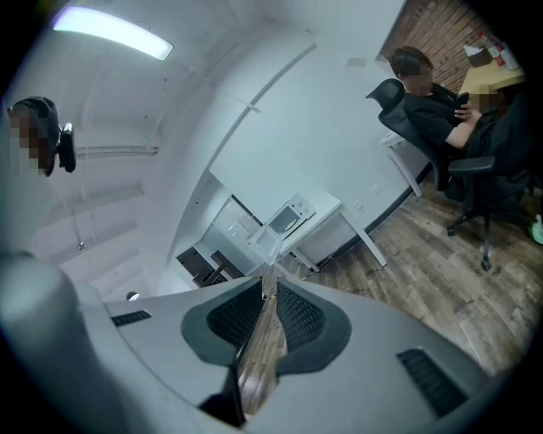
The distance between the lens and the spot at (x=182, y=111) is 151 cm.
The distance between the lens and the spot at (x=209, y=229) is 483 cm.
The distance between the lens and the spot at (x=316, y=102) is 114 cm.
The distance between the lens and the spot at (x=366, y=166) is 122 cm.
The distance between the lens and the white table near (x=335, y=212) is 91 cm.
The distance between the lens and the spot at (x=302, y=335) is 6 cm.
